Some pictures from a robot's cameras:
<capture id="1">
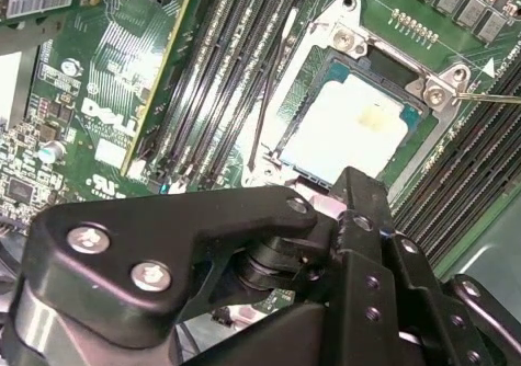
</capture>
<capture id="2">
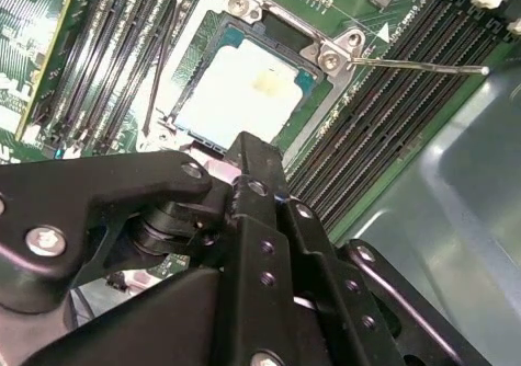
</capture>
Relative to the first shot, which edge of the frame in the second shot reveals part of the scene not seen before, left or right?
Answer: right
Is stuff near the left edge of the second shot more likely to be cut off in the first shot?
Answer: no
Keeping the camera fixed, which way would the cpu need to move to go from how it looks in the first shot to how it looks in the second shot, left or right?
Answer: left
